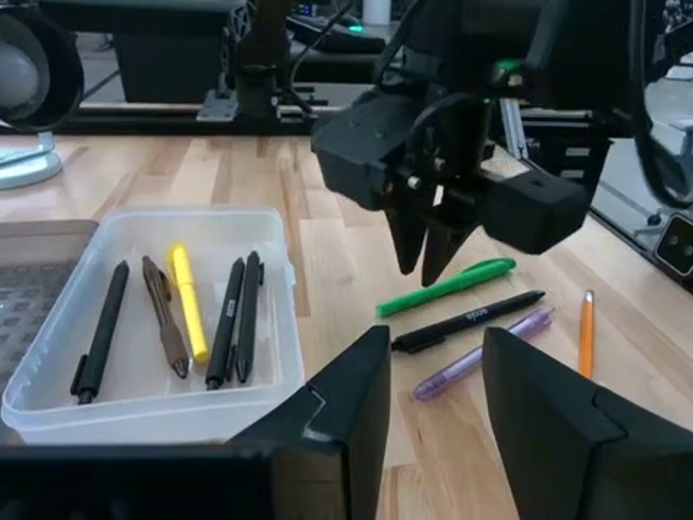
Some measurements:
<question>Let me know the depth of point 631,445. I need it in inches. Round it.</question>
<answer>2 in</answer>
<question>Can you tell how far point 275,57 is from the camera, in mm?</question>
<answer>660 mm</answer>
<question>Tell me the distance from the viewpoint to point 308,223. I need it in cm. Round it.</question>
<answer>48 cm</answer>
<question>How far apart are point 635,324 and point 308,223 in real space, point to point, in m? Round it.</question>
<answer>0.31 m</answer>
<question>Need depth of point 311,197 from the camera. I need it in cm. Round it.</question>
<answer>53 cm</answer>
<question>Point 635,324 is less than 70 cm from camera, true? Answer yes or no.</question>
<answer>yes</answer>
